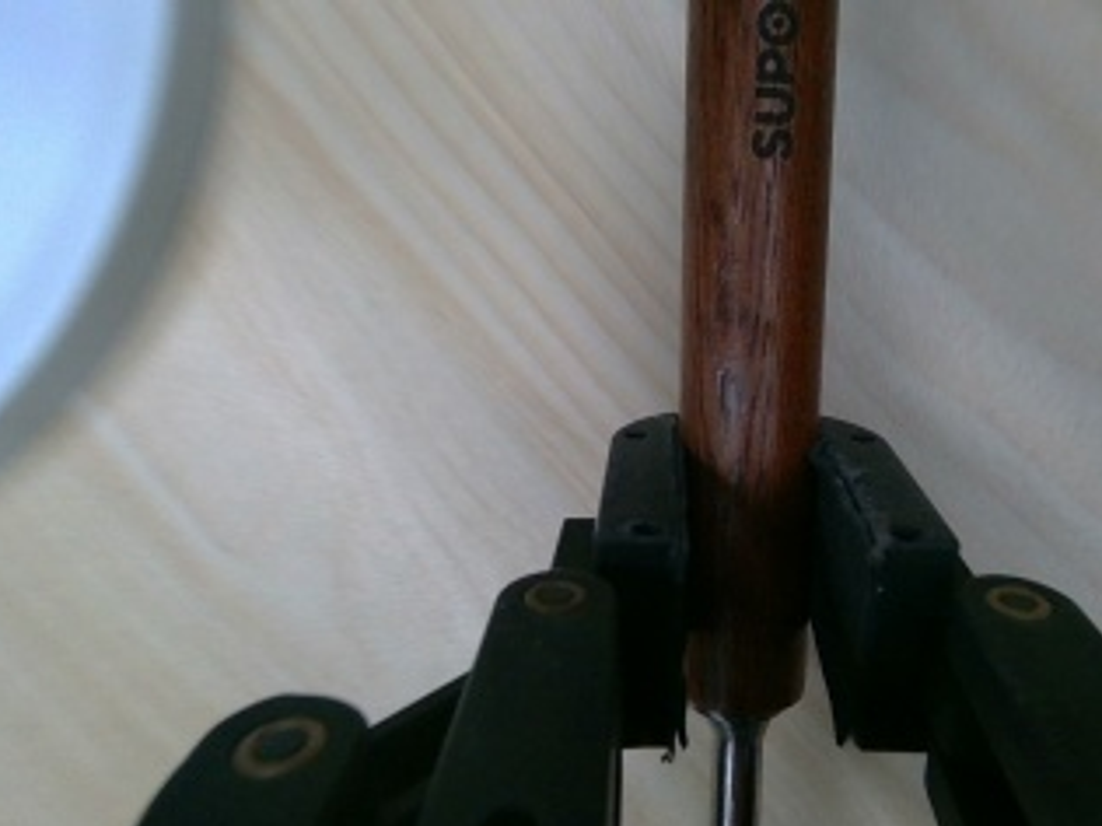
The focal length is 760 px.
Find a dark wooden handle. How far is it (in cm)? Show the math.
Pixel: (760, 264)
Edge pixels: (683, 354), (820, 361)
Span in the image = √((820 - 683)² + (361 - 354)²) = 137 px
Physical span ≈ 1.5 cm
Depth = focal length · physical span / span in the image = 760 · 1.5 / 137 = 8.3 cm
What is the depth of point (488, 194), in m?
0.130
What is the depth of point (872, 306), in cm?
12.8
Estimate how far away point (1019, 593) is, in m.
0.070
